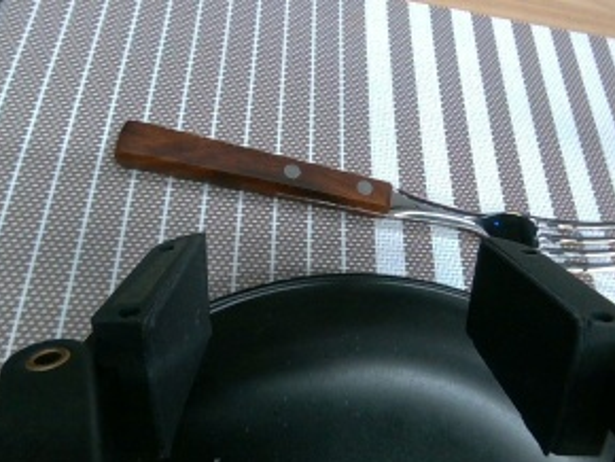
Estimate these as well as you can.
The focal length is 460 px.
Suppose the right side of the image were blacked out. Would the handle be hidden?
no

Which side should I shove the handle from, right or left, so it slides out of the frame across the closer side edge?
right

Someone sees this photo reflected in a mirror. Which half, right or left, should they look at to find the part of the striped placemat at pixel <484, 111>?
left

